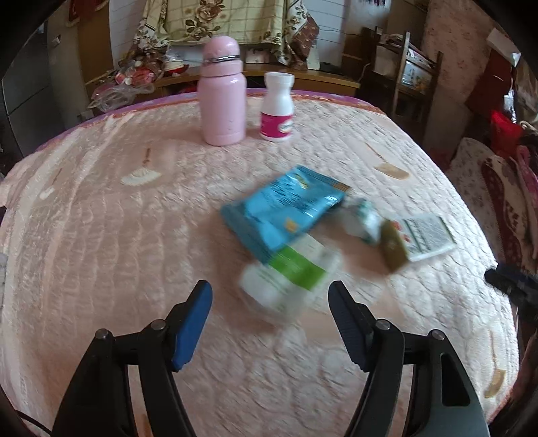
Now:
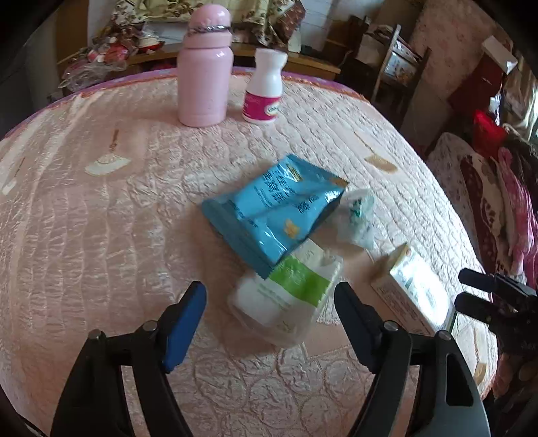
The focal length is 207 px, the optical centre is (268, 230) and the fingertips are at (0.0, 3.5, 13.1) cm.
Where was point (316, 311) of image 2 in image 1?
[313, 297]
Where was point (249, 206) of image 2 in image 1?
[256, 208]
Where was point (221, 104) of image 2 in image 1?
[239, 125]
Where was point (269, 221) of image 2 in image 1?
[272, 219]
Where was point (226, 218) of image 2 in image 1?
[239, 219]
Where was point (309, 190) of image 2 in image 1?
[313, 195]
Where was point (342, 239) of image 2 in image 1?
[344, 238]
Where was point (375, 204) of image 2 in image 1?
[382, 207]
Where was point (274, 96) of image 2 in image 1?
[285, 115]
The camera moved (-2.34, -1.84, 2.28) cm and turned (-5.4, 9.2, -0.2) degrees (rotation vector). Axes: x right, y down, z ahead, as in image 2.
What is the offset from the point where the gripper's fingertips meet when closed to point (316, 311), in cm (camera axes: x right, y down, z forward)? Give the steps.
In image 1: (313, 297)
Lens distortion: small
Corrected for the turn = (313, 297) rotated by (5.4, -9.2, 0.2) degrees = (278, 275)
Parallax in x = 278 - 316 = -38 px
Pixels from centre = 278 - 268 = 10 px
Depth = (focal length * move right - pixels from centre * move ahead) / parallax = (207 * (-2.34) - 10 * 2.28) / (-38) = (-484.38 - 22.8) / (-38) = -507.18 / (-38) = 13.3 cm
Right of the camera ≈ 3.3 cm
Down from the camera ≈ 5.6 cm
Offset = (right, down, depth) - fingertips = (3.3, 5.6, 13.3) - (0.0, 3.5, 13.1) = (3.3, 2.1, 0.2) cm
Between the fingers? no
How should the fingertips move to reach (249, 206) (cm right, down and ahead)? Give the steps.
In image 1: (256, 208)
Lens distortion: small
Corrected for the turn = (256, 208) rotated by (5.4, -9.2, 0.2) degrees = (222, 187)
Parallax in x = 222 - 249 = -27 px
Pixels from centre = 222 - 268 = -46 px
Depth = (focal length * move right - pixels from centre * move ahead) / parallax = (207 * (-2.34) - (-46) * 2.28) / (-27) = (-484.38 - (-104.88)) / (-27) = -379.5 / (-27) = 14.1 cm
Right of the camera = (x - centre x) * depth / focal length = (249 - 268) * 14.1 / 207 = -1.3 cm
Down from the camera = (y - centre y) * depth / focal length = (206 - 230) * 14.1 / 207 = -1.6 cm
Offset = (right, down, depth) - fingertips = (-1.3, -1.6, 14.1) - (0.0, 3.5, 13.1) = (-1.3, -5.1, 1.0) cm
Between the fingers? no
